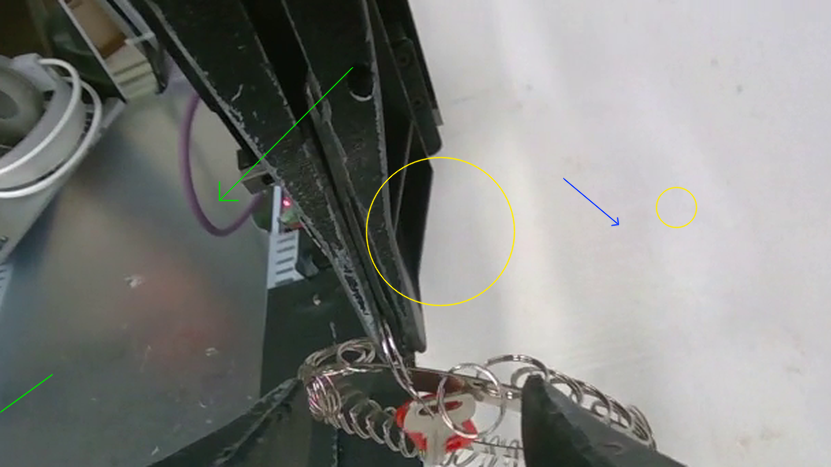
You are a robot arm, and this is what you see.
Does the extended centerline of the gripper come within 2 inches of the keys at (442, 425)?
yep
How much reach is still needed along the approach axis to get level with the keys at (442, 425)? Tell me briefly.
About 0.5 inches along the axis.
